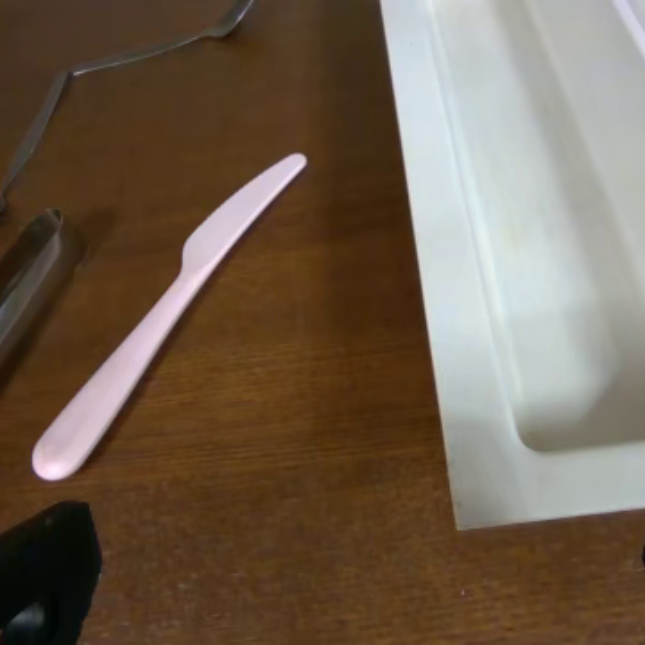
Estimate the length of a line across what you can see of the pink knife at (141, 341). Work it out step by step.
True size ≈ 16.4 cm
Endpoints: (41, 477), (273, 166)
Apparent size = √((273 − 41)² + (477 − 166)²) = 388 px
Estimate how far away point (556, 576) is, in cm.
17.2
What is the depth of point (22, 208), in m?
0.30
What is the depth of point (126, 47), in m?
0.36
